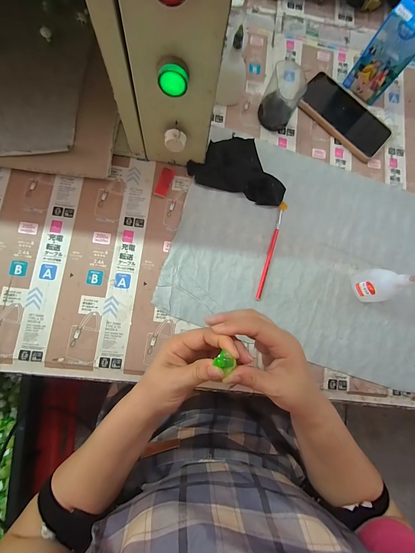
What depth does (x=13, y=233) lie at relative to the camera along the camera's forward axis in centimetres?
33.6

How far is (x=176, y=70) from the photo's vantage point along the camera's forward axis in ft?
0.748

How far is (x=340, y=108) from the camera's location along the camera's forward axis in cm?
47.4

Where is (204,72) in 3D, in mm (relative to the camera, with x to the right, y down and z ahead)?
(-2, -191, 238)

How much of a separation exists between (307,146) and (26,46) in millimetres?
443

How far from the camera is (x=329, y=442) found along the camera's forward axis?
0.262 m

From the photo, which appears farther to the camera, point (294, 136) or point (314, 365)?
point (294, 136)

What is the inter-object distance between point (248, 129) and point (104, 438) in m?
0.457

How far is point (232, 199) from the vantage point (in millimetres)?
379

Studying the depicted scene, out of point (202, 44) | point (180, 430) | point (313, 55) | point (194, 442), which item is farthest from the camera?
point (313, 55)

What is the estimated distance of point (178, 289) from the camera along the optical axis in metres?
0.347

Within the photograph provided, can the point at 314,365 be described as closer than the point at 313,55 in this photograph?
Yes

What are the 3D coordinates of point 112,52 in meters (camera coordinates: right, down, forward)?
(-0.085, -0.201, 0.228)

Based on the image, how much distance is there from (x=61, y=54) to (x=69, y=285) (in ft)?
1.093

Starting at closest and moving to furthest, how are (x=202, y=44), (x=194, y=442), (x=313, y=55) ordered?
(x=202, y=44) < (x=194, y=442) < (x=313, y=55)

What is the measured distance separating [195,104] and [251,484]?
397mm

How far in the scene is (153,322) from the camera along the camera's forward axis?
0.336 metres

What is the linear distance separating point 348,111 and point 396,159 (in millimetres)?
132

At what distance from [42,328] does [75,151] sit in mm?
239

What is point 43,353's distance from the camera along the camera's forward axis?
0.317 meters

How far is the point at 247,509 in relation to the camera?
225mm

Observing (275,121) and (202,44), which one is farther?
(275,121)

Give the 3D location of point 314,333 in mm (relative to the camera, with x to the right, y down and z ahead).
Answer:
(151, 80, 357)
